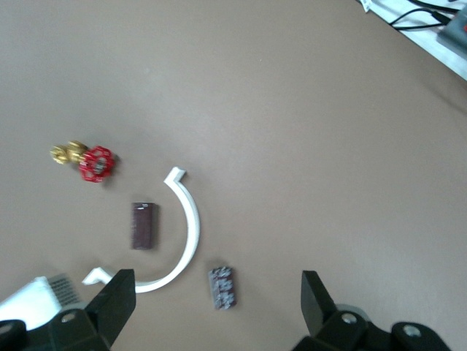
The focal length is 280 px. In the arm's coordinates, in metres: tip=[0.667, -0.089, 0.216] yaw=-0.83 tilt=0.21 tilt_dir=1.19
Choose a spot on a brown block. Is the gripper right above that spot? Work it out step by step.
Brown block: pixel (143, 224)
Where the gripper would land: (244, 242)
Offset right in the image ≈ -0.131 m
Offset up in the image ≈ 0.026 m
Image right, in the arm's axes = (cos(yaw), sin(yaw)) = (cos(-0.83), sin(-0.83)) = (0.675, -0.738)
Image up, in the arm's axes = (-sin(yaw), cos(yaw)) = (0.738, 0.675)
Move = offset right * image right + offset up * image up = -0.131 * (0.675, -0.738) + 0.026 * (0.738, 0.675) = (-0.069, 0.114) m
Target = tip + move = (0.667, -0.089) + (-0.069, 0.114) = (0.598, 0.025) m
Distance to move = sqrt((-0.069)^2 + 0.114^2) = 0.133 m
Lined up (within 0.02 m)? 0.133 >= 0.02, so no
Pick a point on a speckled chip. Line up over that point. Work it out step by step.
Speckled chip: pixel (222, 288)
Where the gripper would land: (244, 242)
Offset right in the image ≈ -0.027 m
Offset up in the image ≈ -0.054 m
Image right, in the arm's axes = (cos(yaw), sin(yaw)) = (cos(-0.83), sin(-0.83)) = (0.675, -0.738)
Image up, in the arm's axes = (-sin(yaw), cos(yaw)) = (0.738, 0.675)
Move = offset right * image right + offset up * image up = -0.027 * (0.675, -0.738) + (-0.054) * (0.738, 0.675) = (-0.058, -0.017) m
Target = tip + move = (0.667, -0.089) + (-0.058, -0.017) = (0.609, -0.106) m
Distance to move = sqrt((-0.058)^2 + (-0.017)^2) = 0.060 m
Lined up to begin with (within 0.02 m)? 0.060 >= 0.02, so no
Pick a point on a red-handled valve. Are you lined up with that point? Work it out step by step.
Red-handled valve: pixel (85, 161)
Where the gripper would land: (244, 242)
Offset right in the image ≈ -0.196 m
Offset up in the image ≈ 0.109 m
Image right, in the arm's axes = (cos(yaw), sin(yaw)) = (cos(-0.83), sin(-0.83)) = (0.675, -0.738)
Image up, in the arm's axes = (-sin(yaw), cos(yaw)) = (0.738, 0.675)
Move = offset right * image right + offset up * image up = -0.196 * (0.675, -0.738) + 0.109 * (0.738, 0.675) = (-0.052, 0.218) m
Target = tip + move = (0.667, -0.089) + (-0.052, 0.218) = (0.615, 0.129) m
Distance to move = sqrt((-0.052)^2 + 0.218^2) = 0.224 m
Lined up (within 0.02 m)? 0.224 >= 0.02, so no
